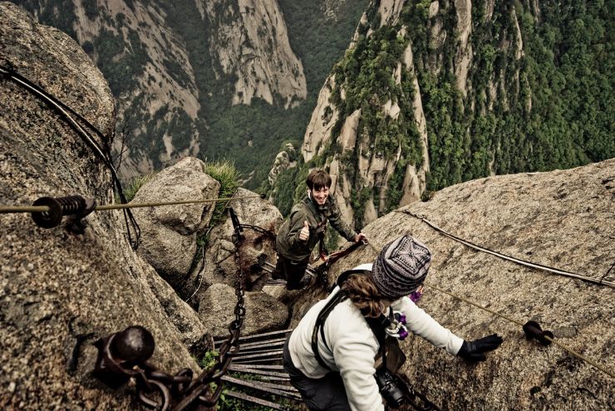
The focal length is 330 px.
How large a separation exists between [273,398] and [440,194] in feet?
15.2

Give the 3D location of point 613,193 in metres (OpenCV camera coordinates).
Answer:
(3.61, -0.15, 3.94)

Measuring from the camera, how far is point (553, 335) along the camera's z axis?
3.04 meters

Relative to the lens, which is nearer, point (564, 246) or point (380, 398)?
point (380, 398)

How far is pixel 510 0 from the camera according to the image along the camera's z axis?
72.1 metres

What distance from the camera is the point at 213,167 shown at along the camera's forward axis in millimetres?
11141

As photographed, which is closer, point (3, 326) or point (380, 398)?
point (3, 326)

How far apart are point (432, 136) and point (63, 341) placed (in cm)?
6946

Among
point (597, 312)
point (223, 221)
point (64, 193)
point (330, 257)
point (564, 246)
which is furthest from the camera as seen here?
point (223, 221)

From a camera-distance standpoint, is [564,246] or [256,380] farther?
[256,380]

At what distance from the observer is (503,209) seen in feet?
16.0

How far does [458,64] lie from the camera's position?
225ft

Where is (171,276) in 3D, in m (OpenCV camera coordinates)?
(-3.51, 1.85, 8.63)

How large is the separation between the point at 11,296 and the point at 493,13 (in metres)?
90.8

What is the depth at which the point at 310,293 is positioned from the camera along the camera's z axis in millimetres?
6434

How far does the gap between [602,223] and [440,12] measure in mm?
73575

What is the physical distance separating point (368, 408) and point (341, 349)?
17.7 inches

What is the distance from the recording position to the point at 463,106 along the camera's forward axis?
68.1m

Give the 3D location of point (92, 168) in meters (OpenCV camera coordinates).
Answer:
(-2.14, -0.37, 3.32)

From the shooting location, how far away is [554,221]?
13.6 ft

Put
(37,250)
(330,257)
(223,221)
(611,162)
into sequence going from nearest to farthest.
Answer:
(37,250) < (611,162) < (330,257) < (223,221)

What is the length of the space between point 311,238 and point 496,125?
261 ft

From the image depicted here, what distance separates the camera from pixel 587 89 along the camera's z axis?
257 ft
